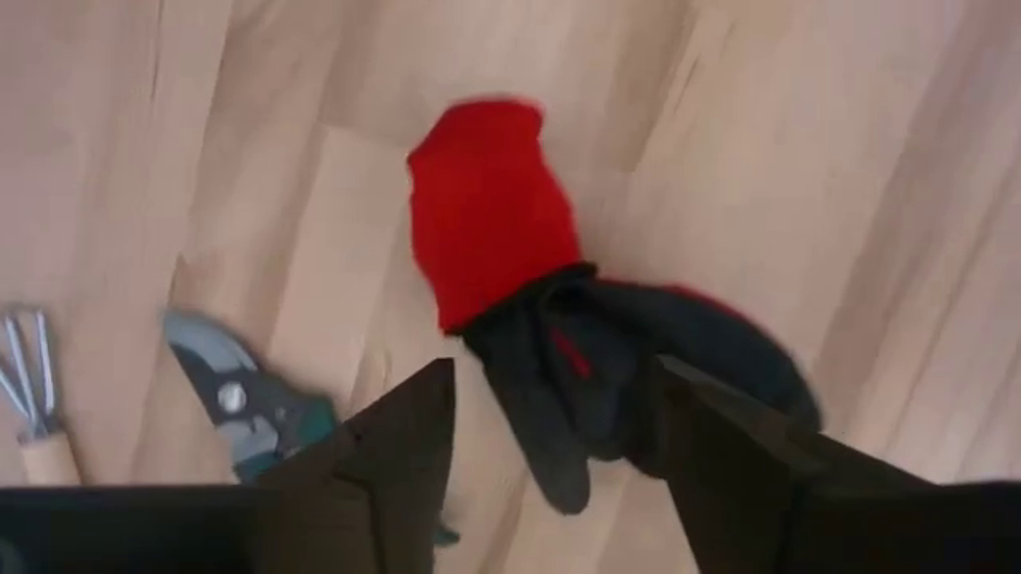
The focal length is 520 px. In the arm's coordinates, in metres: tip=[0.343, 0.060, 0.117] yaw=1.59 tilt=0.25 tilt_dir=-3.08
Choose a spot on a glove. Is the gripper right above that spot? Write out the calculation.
Glove: pixel (562, 329)
Where the gripper would land: (537, 320)
Offset right in the image ≈ 0.009 m
Offset up in the image ≈ -0.003 m
Image right, in the arm's axes = (cos(yaw), sin(yaw)) = (cos(1.59), sin(1.59)) = (-0.019, 1.000)
Image up, in the arm's axes = (-sin(yaw), cos(yaw)) = (-1.000, -0.019)
Move = offset right × image right + offset up × image up = 0.009 × (-0.019, 1.000) + (-0.003) × (-1.000, -0.019) = (0.003, 0.009) m
Goal = tip + move = (0.343, 0.060) + (0.003, 0.009) = (0.346, 0.069) m
Length of the move = √(0.003² + 0.009²) = 0.009 m
Lined up (within 0.02 m)? 0.009 < 0.02, so yes
